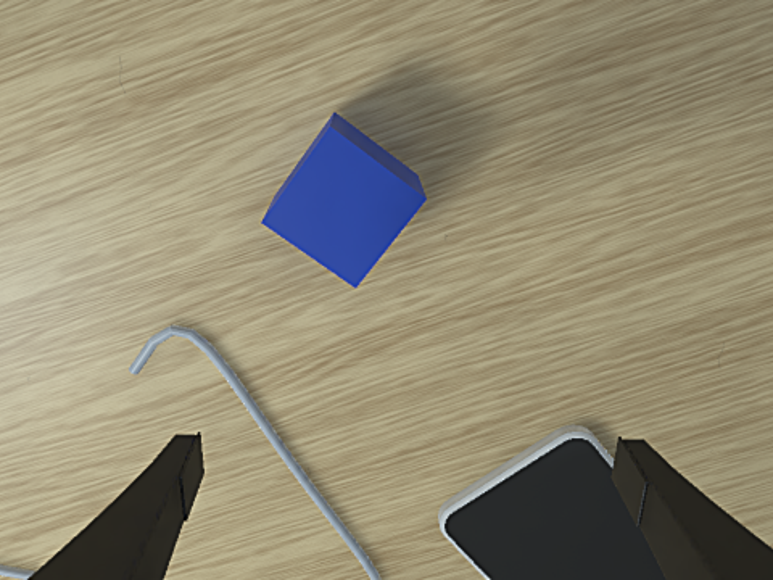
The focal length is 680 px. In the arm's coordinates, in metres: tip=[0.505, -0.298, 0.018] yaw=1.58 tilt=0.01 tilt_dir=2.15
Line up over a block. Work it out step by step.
Block: pixel (345, 202)
Going straight down, the gripper lands at: (390, 292)
Error right in the image ≈ -0.017 m
Error up in the image ≈ 0.044 m
Image right, in the arm's axes = (cos(yaw), sin(yaw)) = (cos(1.58), sin(1.58)) = (-0.009, 1.000)
Image up, in the arm's axes = (-sin(yaw), cos(yaw)) = (-1.000, -0.009)
Move = error right · image right + error up · image up = -0.017 · (-0.009, 1.000) + 0.044 · (-1.000, -0.009) = (-0.044, -0.017) m
Goal = tip + move = (0.505, -0.298) + (-0.044, -0.017) = (0.461, -0.315) m
Length of the move = √((-0.044)² + (-0.017)²) = 0.047 m
Lined up to begin with (within 0.02 m)? 0.047 ≥ 0.02, so no
